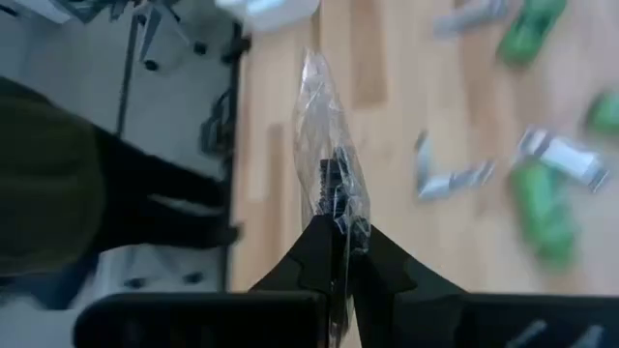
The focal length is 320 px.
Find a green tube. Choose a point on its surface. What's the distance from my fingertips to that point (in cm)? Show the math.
Where the fingertips would meet: at (340, 229), depth ≈ 10.9 cm
Green tube: at (548, 226), depth ≈ 28.7 cm
Ahead = object depth − fingertip depth = 28.7 − 10.9 = 17.8 cm
Right of the fingertips ≈ 21.0 cm
Down from the fingertips ≈ 2.8 cm
Straight-line distance = √(ahead² + right² + down²) = √(17.8² + 21.0² + 2.8²) = 27.7 cm
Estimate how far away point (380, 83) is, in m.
0.411
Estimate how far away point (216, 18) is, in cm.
175.7
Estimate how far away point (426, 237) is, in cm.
35.3
